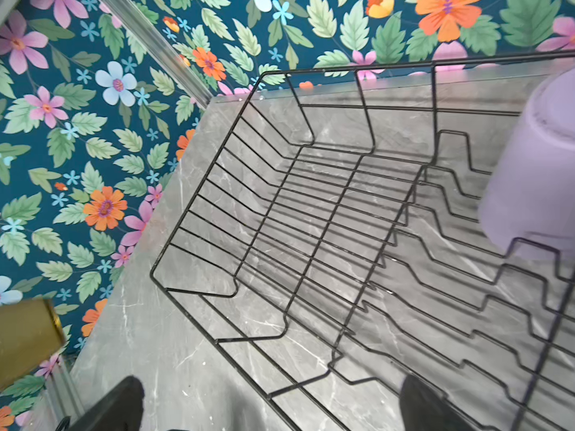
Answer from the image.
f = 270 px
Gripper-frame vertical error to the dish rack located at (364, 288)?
Down: 11.2cm.
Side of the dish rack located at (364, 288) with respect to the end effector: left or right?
Right.
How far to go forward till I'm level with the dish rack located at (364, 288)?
19.8cm.
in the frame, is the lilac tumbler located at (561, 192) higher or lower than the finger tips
Higher.
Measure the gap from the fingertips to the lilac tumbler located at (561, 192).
21.1cm.
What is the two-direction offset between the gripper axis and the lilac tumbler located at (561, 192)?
Right: 18.4cm and up: 3.3cm.
